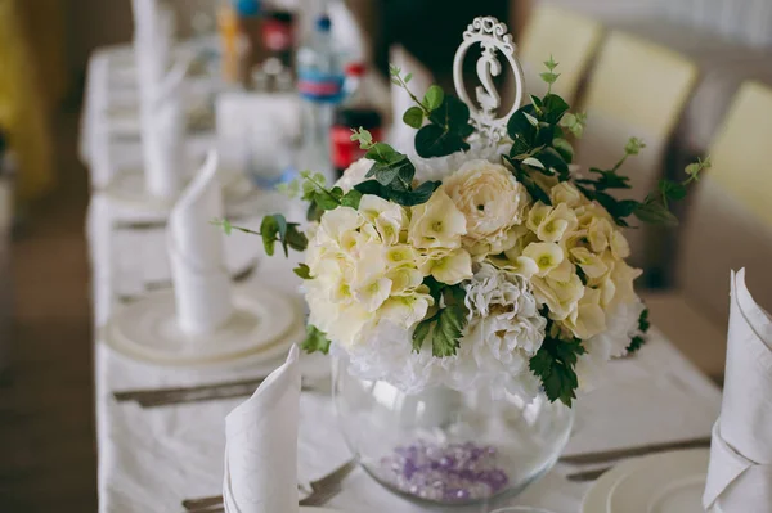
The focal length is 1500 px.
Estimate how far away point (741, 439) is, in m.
1.544
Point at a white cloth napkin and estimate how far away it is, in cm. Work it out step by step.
Location: (200, 255)
Endpoints: (201, 333), (210, 152)
Size in pixels = √((210 - 201)² + (333 - 152)²) = 181 px
Actual size ≈ 23.3 cm
Distance = focal length · actual size / size in pixels = 1500 · 23.3 / 181 = 193.1 cm
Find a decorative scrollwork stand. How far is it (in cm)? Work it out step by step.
Location: (485, 73)
Endpoints: (485, 17), (492, 142)
Size in pixels = √((492 - 485)² + (142 - 17)²) = 125 px
Actual size ≈ 13.5 cm
Distance = focal length · actual size / size in pixels = 1500 · 13.5 / 125 = 162.0 cm
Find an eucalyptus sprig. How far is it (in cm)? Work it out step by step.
Location: (272, 233)
Endpoints: (211, 221), (308, 241)
Size in pixels = √((308 - 211)² + (241 - 221)²) = 99 px
Actual size ≈ 10.8 cm
Distance = focal length · actual size / size in pixels = 1500 · 10.8 / 99 = 163.6 cm
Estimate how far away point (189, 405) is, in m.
1.834
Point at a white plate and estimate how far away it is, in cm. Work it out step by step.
Location: (225, 345)
Endpoints: (104, 334), (303, 324)
Size in pixels = √((303 - 104)² + (334 - 324)²) = 199 px
Actual size ≈ 26.0 cm
Distance = focal length · actual size / size in pixels = 1500 · 26.0 / 199 = 196.0 cm
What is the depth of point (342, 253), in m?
1.542
